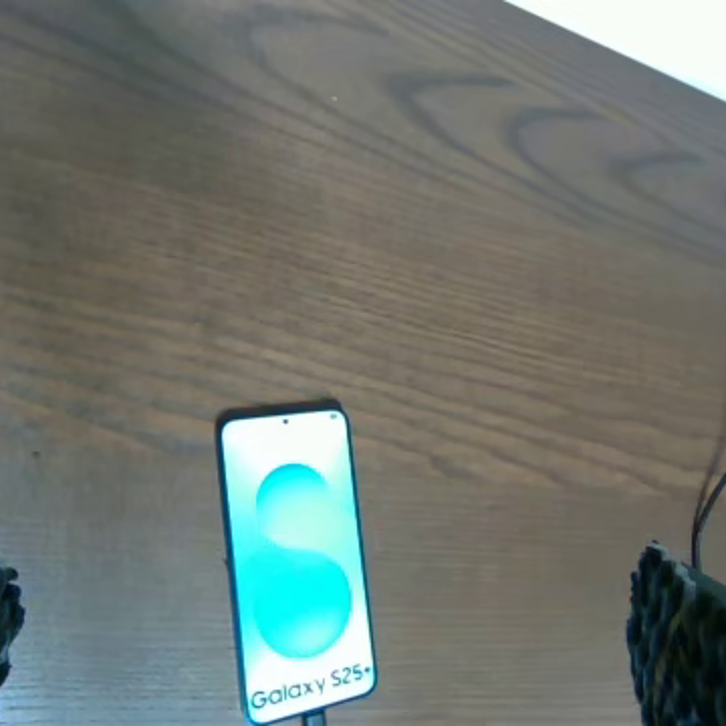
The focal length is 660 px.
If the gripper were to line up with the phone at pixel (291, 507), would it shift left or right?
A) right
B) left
B

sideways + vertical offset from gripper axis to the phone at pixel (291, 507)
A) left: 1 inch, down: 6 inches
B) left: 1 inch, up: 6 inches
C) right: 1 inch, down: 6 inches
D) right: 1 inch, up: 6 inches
A

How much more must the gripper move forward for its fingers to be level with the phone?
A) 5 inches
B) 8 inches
B

